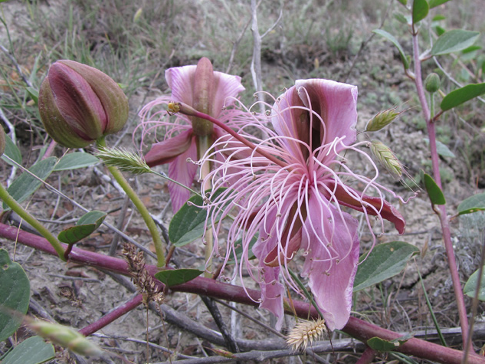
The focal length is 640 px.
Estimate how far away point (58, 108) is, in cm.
15.3
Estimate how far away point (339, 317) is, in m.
0.15
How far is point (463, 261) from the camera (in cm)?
21.5
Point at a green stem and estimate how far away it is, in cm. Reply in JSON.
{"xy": [139, 207], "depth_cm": 16.6}
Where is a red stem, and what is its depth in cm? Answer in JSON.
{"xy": [437, 181], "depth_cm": 19.6}
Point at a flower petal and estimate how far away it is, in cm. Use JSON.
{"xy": [330, 260], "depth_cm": 15.3}
